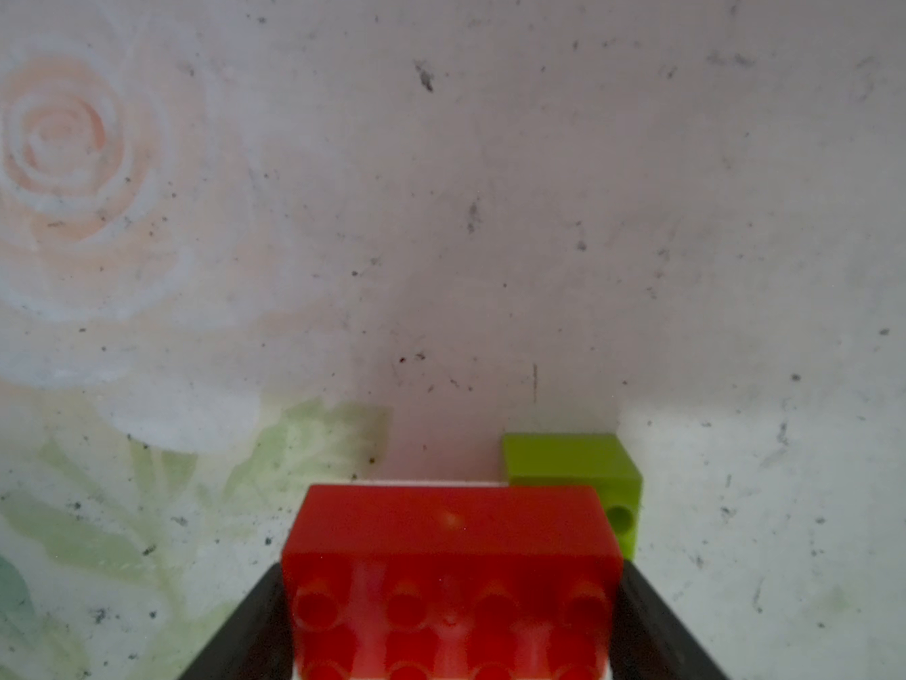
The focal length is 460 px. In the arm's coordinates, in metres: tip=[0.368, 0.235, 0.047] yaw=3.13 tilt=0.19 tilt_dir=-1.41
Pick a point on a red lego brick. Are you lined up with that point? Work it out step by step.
Red lego brick: pixel (451, 551)
Spot straight below the gripper: (455, 581)
Error right in the picture ~ -0.001 m
Error up in the picture ~ 0.015 m
Picture right, in the arm's axes = (cos(yaw), sin(yaw)) = (cos(3.13), sin(3.13)) = (-1.000, 0.012)
Picture up, in the arm's axes = (-sin(yaw), cos(yaw)) = (-0.012, -1.000)
Move = error right * picture right + error up * picture up = -0.001 * (-1.000, 0.012) + 0.015 * (-0.012, -1.000) = (0.001, -0.015) m
Target = tip + move = (0.368, 0.235) + (0.001, -0.015) = (0.369, 0.220) m
Length of the move = sqrt(0.001**2 + (-0.015)**2) = 0.015 m
Lined up (within 0.02 m)? 0.015 < 0.02, so yes
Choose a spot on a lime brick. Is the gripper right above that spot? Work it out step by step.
Lime brick: pixel (570, 466)
Spot straight below the gripper: (455, 581)
Error right in the picture ~ 0.027 m
Error up in the picture ~ 0.012 m
Picture right, in the arm's axes = (cos(yaw), sin(yaw)) = (cos(3.13), sin(3.13)) = (-1.000, 0.012)
Picture up, in the arm's axes = (-sin(yaw), cos(yaw)) = (-0.012, -1.000)
Move = error right * picture right + error up * picture up = 0.027 * (-1.000, 0.012) + 0.012 * (-0.012, -1.000) = (-0.027, -0.012) m
Target = tip + move = (0.368, 0.235) + (-0.027, -0.012) = (0.341, 0.223) m
Length of the move = sqrt((-0.027)**2 + (-0.012)**2) = 0.030 m
Lined up (within 0.02 m)? 0.030 >= 0.02, so no
